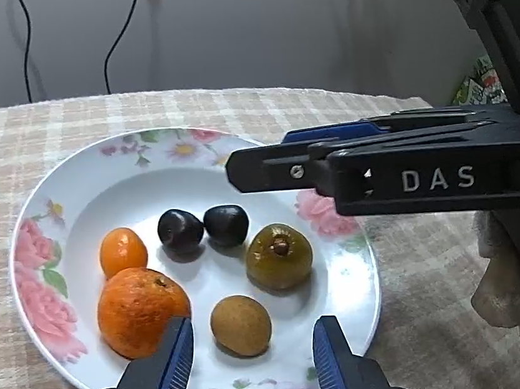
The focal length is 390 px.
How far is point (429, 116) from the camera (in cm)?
14.7
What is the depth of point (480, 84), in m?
0.712
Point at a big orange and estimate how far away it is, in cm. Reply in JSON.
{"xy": [137, 302], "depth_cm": 13.6}
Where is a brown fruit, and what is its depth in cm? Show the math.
Position in the image: (241, 324)
Edges: (213, 311), (270, 339)
Size in pixels = sqrt((270 - 213)^2 + (339 - 311)^2) = 64 px
True size: about 2.8 cm
Depth = focal length * true size / size in pixels = 390 * 2.8 / 64 = 17.1 cm
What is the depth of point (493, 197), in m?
0.089
